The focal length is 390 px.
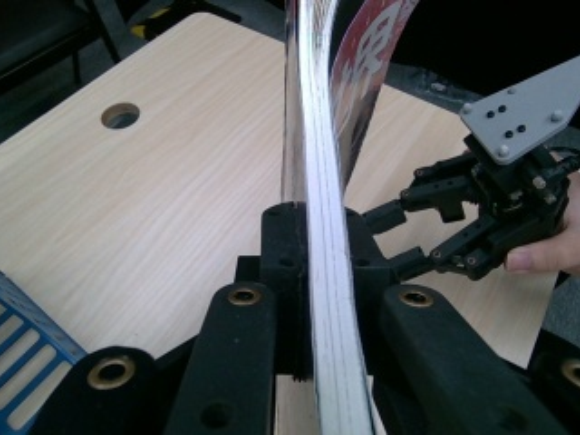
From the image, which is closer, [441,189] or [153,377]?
[153,377]

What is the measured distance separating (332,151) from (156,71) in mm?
536

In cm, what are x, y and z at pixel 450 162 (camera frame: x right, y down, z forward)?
(12.5, -4.3, 31.1)

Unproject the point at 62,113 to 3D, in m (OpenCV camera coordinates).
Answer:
(-0.296, -0.136, 0.498)

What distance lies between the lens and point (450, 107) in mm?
1369

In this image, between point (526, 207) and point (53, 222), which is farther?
point (53, 222)

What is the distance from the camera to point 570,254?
0.858 ft

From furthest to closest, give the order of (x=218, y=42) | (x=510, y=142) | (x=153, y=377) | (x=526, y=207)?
(x=218, y=42) → (x=526, y=207) → (x=510, y=142) → (x=153, y=377)

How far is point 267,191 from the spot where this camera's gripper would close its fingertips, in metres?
0.33

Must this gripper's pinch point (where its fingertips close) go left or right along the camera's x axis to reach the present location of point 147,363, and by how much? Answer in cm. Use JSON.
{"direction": "left", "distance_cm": 2.7}

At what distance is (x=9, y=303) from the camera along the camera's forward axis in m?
0.24

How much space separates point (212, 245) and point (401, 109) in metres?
0.30

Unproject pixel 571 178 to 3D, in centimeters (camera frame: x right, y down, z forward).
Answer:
(19.1, -2.7, 27.3)

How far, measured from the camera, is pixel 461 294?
0.38 m

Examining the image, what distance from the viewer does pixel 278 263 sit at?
0.268 ft

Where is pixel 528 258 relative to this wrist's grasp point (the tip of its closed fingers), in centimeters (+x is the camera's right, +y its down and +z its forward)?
(15.0, 1.9, 14.8)

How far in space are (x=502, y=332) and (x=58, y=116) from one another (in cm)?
55.9

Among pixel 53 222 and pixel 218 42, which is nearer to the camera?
pixel 53 222

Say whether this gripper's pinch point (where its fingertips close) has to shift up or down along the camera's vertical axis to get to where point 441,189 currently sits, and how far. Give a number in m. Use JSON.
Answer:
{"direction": "up", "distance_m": 0.029}

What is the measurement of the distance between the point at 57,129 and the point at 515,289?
0.55 m

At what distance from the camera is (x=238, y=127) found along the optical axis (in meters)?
0.49

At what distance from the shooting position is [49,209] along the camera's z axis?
41.6 centimetres

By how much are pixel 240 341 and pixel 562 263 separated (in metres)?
0.28

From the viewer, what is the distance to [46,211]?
41.4 cm

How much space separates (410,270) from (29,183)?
0.42 m

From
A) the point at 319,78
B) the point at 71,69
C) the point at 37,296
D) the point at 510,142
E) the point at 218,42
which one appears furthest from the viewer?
the point at 71,69

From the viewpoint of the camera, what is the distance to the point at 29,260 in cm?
38.3
